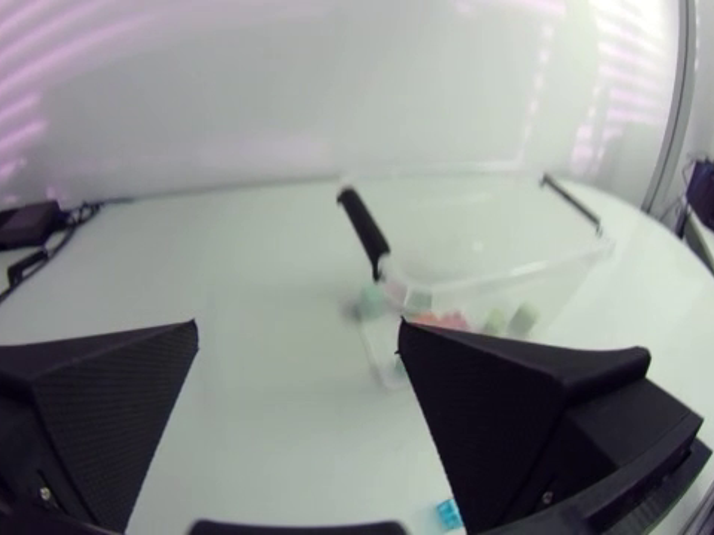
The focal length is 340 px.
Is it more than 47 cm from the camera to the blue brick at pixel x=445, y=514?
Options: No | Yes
No
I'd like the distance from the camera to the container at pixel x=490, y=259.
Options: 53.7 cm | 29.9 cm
53.7 cm
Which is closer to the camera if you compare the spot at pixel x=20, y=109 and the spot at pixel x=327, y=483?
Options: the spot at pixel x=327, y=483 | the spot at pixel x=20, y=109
the spot at pixel x=327, y=483
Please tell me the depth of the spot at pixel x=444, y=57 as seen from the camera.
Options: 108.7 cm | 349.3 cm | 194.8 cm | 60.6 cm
60.6 cm
